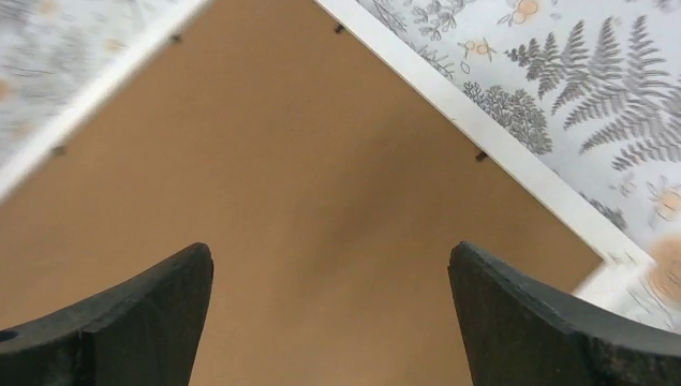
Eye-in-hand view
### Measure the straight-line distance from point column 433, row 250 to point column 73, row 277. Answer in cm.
I get 24.1 cm.

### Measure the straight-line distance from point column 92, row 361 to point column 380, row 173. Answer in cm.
I get 23.2 cm.

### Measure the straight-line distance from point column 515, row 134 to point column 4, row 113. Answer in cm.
I get 39.4 cm.

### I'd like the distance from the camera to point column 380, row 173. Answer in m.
0.294 m.

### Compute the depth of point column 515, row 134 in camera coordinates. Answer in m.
It's about 0.303 m away.

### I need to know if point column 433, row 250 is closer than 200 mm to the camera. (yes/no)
No.

